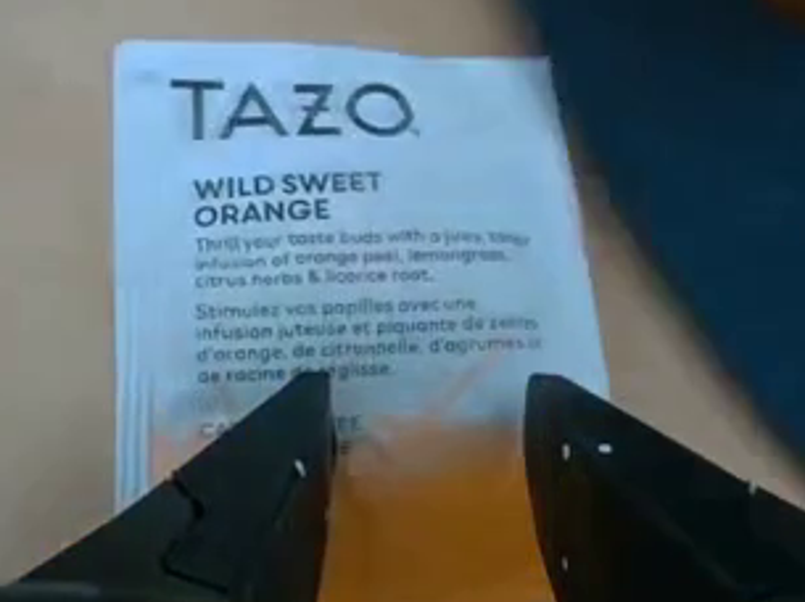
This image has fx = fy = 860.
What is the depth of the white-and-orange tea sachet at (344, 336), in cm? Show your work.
Actual span ≈ 6.8 cm
Edges: (113, 338), (596, 335)
Span in the image = sqrt((596 - 113)^2 + (338 - 335)^2) = 483 px
Distance from the camera = focal length * actual span / span in the image = 860 * 6.8 / 483 = 12.1 cm
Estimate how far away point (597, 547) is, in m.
0.08
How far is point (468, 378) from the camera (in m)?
0.12
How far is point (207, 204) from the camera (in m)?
0.12
